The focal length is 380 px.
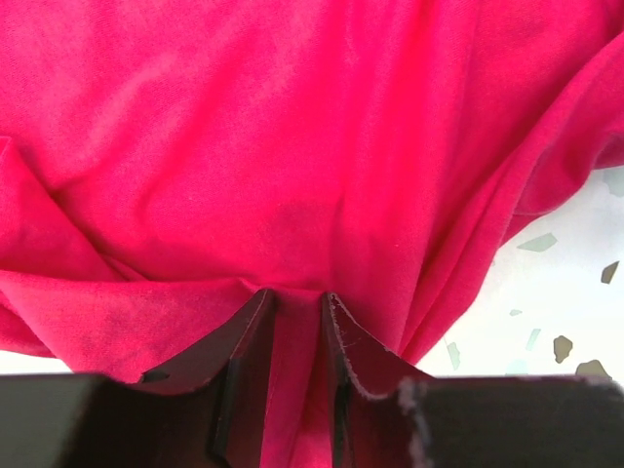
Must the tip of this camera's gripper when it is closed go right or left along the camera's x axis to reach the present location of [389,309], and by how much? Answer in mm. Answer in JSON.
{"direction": "right", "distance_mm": 32}

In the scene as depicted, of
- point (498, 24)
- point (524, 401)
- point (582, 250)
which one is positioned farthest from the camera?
point (582, 250)

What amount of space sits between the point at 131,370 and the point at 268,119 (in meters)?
0.10

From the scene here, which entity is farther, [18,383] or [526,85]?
[526,85]

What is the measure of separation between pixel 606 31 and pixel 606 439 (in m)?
0.14

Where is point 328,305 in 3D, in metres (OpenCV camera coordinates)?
(0.003, 0.023, 0.127)

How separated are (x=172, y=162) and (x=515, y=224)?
129 mm

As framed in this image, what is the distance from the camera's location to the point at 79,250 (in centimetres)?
13.2

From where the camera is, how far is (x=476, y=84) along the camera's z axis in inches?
4.95

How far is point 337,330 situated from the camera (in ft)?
0.34

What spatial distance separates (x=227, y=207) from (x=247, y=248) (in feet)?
0.06

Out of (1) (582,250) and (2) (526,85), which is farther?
(1) (582,250)

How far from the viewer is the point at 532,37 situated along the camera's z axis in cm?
12.2

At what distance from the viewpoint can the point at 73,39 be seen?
13.0 centimetres

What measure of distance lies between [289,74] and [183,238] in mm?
70

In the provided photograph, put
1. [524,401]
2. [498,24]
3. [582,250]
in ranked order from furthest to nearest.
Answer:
[582,250]
[498,24]
[524,401]

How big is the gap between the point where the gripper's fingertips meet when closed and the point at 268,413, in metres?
0.05

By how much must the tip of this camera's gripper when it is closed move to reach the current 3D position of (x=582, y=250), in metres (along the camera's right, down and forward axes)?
(0.115, -0.019, 0.004)

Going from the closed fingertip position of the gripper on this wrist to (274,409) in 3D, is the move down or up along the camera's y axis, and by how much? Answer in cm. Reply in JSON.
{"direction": "down", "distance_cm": 4.4}

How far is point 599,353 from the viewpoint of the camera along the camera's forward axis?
161 mm

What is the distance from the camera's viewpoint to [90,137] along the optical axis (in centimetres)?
13.5

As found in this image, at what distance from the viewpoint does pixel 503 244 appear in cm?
14.9

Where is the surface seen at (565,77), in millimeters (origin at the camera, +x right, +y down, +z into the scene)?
(82, -53, 125)

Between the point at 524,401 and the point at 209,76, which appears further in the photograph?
the point at 209,76

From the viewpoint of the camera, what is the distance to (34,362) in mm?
156

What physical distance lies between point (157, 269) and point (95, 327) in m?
0.03

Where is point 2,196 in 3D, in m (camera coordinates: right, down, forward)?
(-0.101, -0.013, 0.121)
